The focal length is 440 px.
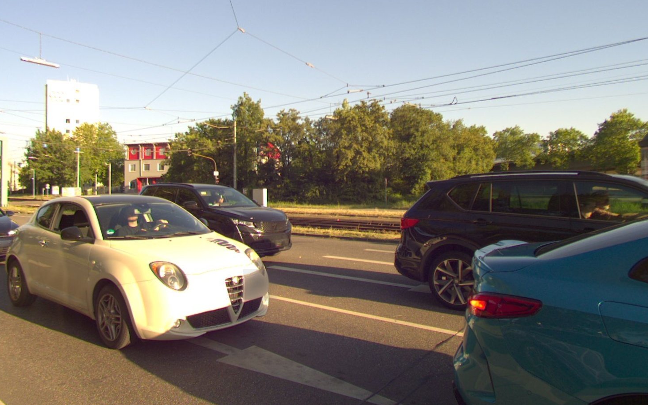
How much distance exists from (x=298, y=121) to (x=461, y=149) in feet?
73.4

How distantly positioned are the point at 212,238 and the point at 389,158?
2013 inches

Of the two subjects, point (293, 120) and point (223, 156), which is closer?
point (293, 120)

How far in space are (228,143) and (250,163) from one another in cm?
443

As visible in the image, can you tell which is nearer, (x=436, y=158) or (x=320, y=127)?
(x=436, y=158)

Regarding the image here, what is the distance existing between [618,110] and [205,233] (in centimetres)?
8999

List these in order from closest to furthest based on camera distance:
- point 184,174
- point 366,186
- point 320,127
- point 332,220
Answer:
point 332,220, point 366,186, point 320,127, point 184,174

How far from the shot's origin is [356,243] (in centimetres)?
1292

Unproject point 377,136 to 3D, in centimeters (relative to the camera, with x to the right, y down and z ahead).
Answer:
(555, -675, 4690)

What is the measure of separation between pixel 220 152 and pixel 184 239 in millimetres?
61698

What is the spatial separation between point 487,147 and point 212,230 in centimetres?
6274

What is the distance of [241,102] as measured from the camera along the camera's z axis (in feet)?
204

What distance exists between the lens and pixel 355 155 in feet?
170

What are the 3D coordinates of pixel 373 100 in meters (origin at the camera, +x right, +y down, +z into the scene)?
(5.36, -10.73, 47.94)

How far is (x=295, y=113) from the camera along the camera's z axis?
185ft

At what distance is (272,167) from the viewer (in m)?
59.5

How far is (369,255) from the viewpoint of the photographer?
409 inches

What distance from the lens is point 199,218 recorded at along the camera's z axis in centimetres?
559

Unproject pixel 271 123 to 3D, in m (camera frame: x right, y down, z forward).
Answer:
(-6.65, -9.81, 55.72)

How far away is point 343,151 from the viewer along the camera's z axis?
4718 cm

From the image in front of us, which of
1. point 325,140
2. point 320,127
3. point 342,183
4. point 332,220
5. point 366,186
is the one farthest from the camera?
point 320,127

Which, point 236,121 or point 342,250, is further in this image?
point 236,121

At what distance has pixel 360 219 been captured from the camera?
24.9m
